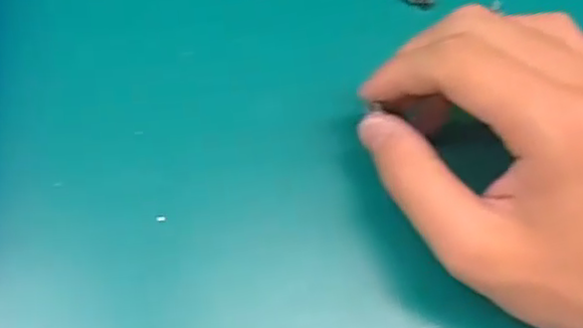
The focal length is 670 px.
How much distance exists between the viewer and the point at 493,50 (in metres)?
0.219

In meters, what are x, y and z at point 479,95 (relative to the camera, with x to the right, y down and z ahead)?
(0.060, -0.022, 0.216)

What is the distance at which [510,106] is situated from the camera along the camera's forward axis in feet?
0.693

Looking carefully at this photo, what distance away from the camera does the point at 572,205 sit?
0.212 metres

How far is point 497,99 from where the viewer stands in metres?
0.213

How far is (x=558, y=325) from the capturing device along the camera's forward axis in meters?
0.234

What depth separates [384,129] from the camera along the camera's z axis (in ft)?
0.818

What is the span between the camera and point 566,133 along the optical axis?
20.7 cm

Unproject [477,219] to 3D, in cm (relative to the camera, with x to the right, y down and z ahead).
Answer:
(6.2, 1.8, 23.1)

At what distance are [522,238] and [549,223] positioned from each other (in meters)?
0.010

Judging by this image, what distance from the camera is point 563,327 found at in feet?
0.766

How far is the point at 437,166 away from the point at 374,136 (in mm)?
27

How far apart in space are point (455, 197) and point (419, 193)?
12mm

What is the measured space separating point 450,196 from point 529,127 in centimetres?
3.9

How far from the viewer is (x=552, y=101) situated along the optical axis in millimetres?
207

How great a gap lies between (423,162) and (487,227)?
31 millimetres

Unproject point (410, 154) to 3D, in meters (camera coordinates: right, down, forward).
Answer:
(0.042, -0.004, 0.243)

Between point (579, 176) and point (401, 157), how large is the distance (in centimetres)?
6.0
